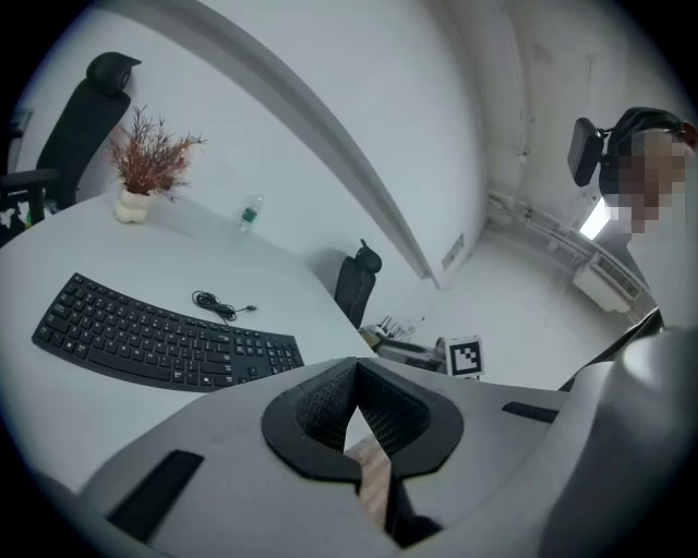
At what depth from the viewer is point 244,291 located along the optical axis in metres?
0.403

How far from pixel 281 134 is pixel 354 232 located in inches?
31.69

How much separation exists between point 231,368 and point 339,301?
2.603 feet

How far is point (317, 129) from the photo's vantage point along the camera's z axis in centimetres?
69.6

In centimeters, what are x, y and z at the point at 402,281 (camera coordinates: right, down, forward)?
(65.5, 3.7, 208.9)

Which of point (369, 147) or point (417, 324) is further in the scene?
point (417, 324)

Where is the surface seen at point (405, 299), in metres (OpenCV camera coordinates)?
(0.794, 0.308, 2.416)

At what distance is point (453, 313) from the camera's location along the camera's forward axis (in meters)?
2.482

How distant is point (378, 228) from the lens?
1.353 meters

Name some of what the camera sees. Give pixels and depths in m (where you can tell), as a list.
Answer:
- potted plant (133, 201)
- bottle (250, 213): 0.721 m
- keyboard (164, 338)

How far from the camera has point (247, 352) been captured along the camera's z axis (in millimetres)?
243

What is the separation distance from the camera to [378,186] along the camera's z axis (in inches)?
40.73

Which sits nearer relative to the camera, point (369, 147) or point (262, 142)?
point (262, 142)

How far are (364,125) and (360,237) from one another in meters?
0.774

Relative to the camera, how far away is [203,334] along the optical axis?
0.664ft

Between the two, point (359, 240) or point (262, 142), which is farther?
point (359, 240)

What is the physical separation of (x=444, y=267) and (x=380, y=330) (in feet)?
4.365

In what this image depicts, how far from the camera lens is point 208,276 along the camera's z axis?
338 millimetres
